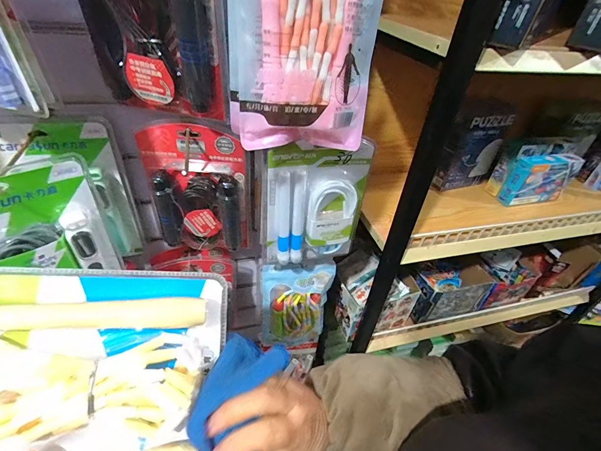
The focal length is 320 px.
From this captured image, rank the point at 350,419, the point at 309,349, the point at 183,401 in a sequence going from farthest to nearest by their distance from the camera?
1. the point at 309,349
2. the point at 350,419
3. the point at 183,401

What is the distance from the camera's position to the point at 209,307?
286 mm

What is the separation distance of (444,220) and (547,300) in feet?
1.760

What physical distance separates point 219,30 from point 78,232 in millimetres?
294

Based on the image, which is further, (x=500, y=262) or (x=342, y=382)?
(x=500, y=262)

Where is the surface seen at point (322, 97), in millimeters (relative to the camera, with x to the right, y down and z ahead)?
(24, -138, 345)

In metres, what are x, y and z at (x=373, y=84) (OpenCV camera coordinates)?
(0.170, -0.327, 0.738)

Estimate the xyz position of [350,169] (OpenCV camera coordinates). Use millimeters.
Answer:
(77, -86, 492)

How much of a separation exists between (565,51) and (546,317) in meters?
1.166

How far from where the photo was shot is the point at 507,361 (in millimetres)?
319

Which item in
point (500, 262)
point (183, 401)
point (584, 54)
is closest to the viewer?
point (183, 401)

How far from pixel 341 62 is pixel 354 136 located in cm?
8.3

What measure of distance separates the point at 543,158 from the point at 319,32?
2.217 feet

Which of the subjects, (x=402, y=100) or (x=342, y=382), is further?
(x=402, y=100)

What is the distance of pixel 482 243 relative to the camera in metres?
0.707

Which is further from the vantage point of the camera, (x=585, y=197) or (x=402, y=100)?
(x=585, y=197)

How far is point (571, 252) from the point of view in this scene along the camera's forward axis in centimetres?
97.6

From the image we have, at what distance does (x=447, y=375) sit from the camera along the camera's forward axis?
1.089 feet

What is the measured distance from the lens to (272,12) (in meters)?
0.301

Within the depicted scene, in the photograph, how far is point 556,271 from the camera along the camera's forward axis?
0.918m

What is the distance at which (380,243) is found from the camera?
68.4 centimetres

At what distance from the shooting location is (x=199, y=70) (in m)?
0.378

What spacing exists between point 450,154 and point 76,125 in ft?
2.452
